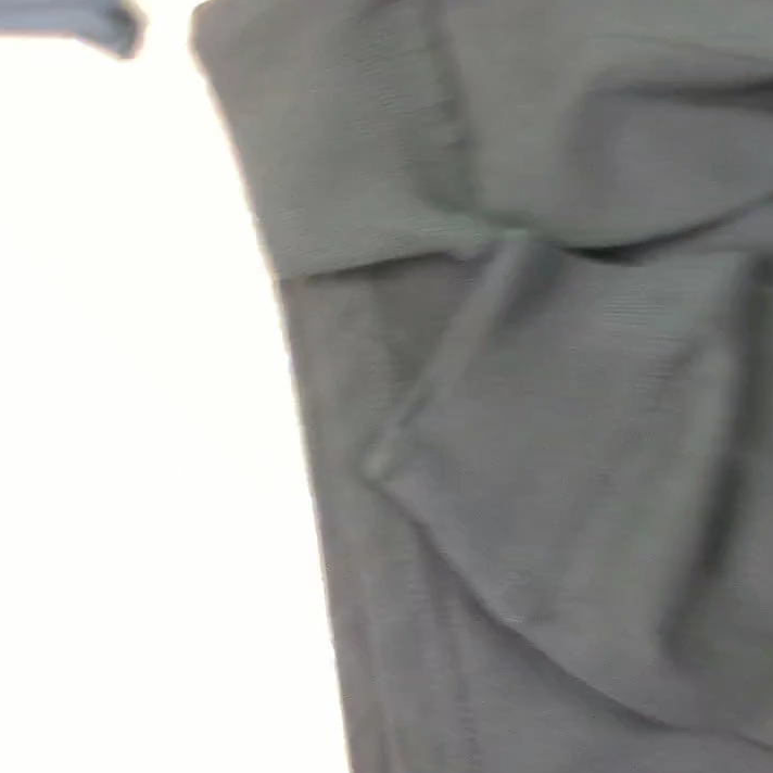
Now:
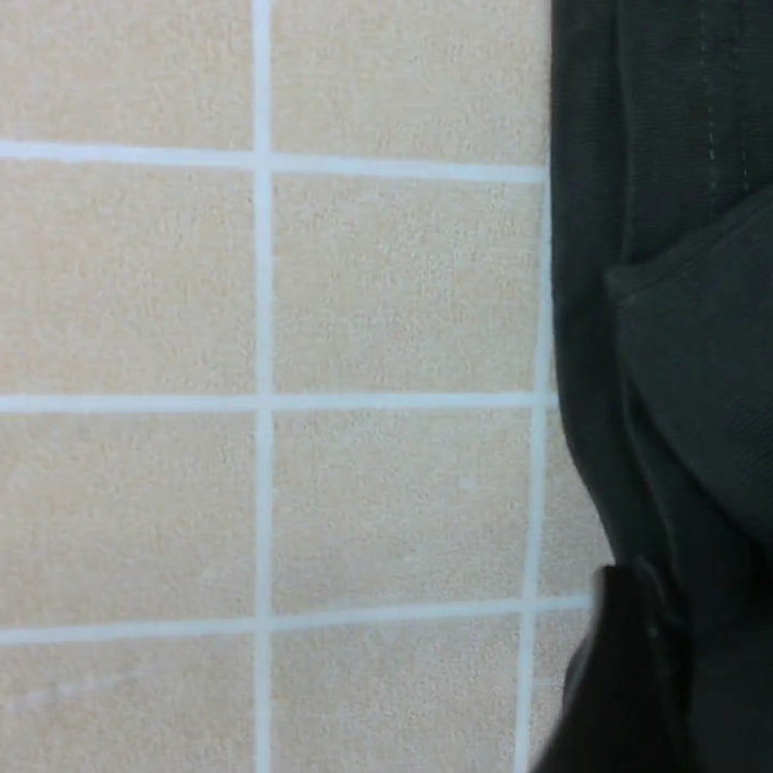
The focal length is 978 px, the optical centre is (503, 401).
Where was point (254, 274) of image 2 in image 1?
out of view
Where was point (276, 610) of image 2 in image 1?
out of view
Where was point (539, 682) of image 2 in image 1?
out of view
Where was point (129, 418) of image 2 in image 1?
out of view
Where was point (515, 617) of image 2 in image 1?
out of view
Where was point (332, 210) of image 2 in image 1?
out of view
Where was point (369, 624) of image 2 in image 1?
out of view
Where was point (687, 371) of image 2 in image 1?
out of view
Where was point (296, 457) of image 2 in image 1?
out of view
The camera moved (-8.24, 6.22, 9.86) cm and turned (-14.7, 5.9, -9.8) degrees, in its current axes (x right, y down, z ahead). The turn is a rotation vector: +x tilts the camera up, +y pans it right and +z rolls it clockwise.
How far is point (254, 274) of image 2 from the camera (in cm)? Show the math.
Match in image 1: out of view, so can't triangulate
Estimated depth ~ 15.7 cm
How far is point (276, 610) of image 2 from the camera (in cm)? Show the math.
Match in image 1: out of view, so can't triangulate
Estimated depth ~ 16.9 cm
